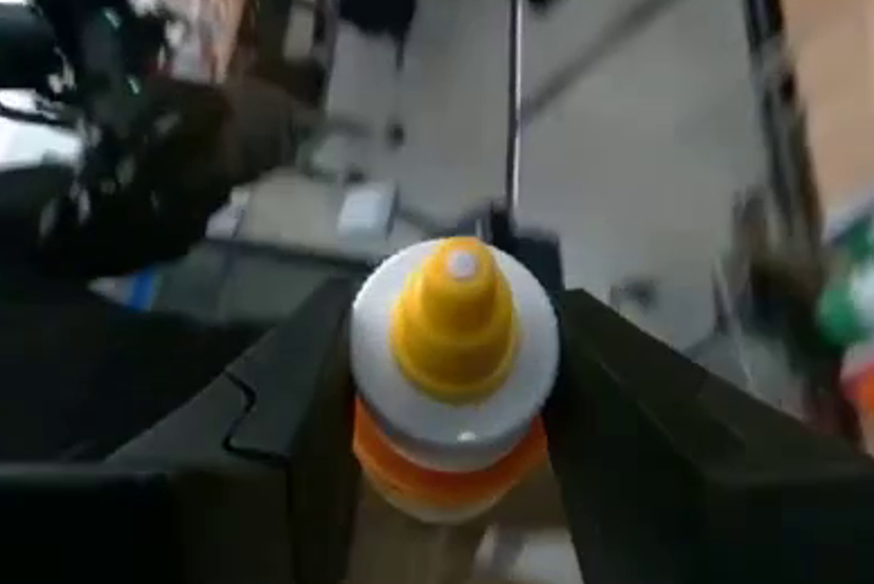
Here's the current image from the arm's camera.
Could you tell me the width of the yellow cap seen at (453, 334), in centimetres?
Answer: 1.4cm.
